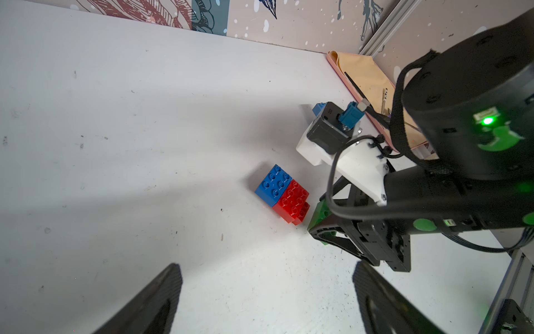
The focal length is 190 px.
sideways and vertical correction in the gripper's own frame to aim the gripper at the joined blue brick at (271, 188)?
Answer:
right: 0.3 inches, down: 2.3 inches
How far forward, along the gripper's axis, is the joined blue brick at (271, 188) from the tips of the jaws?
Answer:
6.1 inches
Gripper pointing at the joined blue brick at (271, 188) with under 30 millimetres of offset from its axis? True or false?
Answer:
false
